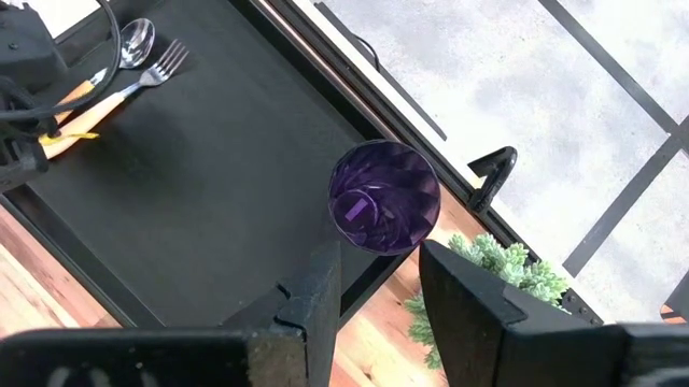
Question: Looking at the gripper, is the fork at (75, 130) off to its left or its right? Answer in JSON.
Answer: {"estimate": "left"}

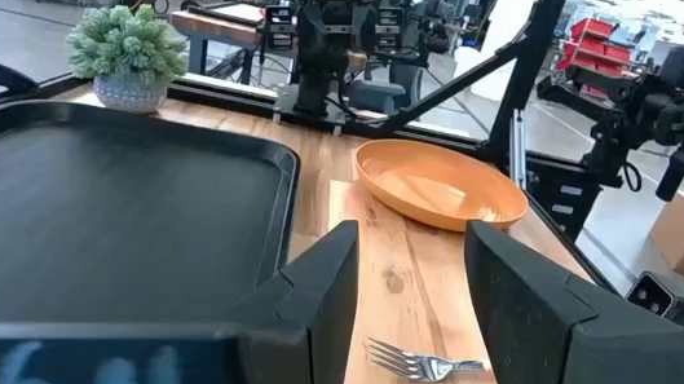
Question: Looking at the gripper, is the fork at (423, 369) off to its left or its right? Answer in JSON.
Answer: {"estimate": "right"}

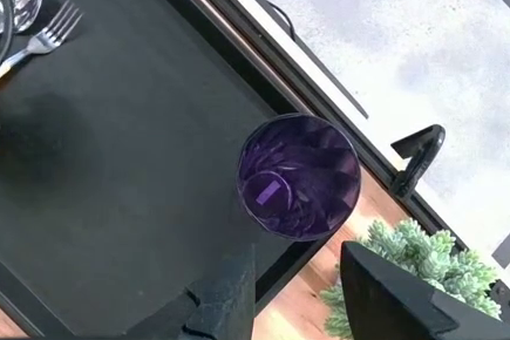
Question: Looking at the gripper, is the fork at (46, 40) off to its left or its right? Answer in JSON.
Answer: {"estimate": "left"}

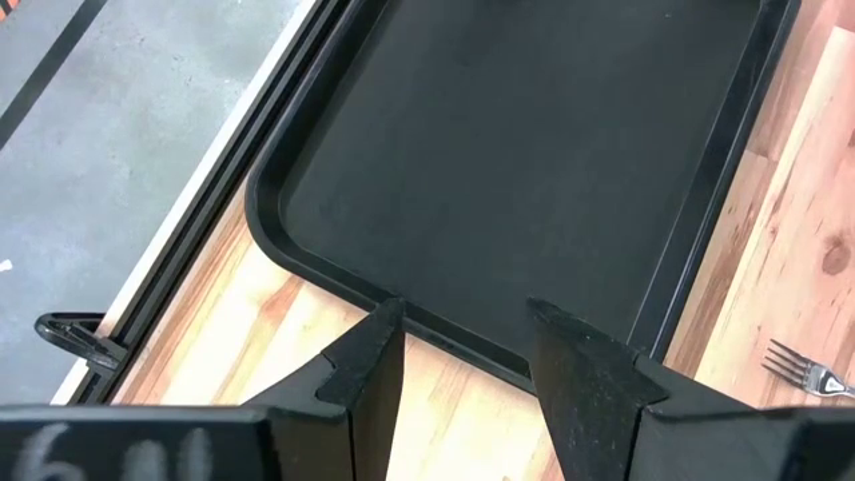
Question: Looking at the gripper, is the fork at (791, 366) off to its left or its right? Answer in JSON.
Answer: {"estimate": "right"}

